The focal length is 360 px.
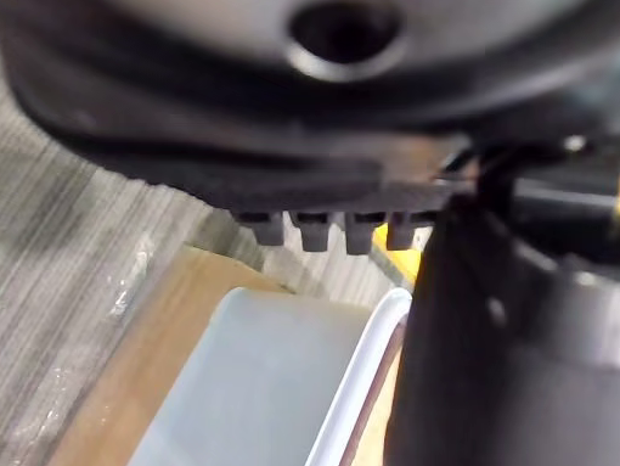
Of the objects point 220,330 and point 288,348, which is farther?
point 220,330

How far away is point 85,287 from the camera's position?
2.229 feet

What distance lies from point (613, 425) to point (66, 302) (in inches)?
30.68

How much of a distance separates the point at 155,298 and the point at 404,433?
28.27 inches

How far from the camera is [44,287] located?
2.093 feet

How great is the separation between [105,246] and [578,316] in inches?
30.20

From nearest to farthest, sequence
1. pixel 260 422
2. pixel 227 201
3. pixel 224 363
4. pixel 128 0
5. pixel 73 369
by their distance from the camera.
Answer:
pixel 128 0, pixel 227 201, pixel 260 422, pixel 224 363, pixel 73 369

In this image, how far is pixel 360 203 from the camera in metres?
0.073

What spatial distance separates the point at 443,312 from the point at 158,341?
0.653 metres

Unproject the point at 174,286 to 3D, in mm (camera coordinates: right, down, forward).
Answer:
(-243, 99, 677)

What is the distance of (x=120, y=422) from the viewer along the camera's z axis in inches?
22.87

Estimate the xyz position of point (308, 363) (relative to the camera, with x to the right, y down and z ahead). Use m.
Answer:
(-0.002, 0.142, 0.385)

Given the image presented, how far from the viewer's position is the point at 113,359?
27.41 inches

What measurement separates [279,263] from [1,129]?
606 mm

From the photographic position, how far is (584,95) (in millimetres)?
40

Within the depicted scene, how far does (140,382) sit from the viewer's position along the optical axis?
59.9 centimetres

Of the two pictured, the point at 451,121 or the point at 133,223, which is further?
the point at 133,223

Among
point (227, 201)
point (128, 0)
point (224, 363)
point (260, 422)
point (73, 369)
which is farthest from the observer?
point (73, 369)

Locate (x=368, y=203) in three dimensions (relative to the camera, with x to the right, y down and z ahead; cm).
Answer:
(1.2, -0.6, 7.2)

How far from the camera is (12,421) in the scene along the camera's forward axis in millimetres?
629

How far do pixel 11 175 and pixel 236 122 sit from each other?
27.35 inches

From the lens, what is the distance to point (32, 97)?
51 millimetres
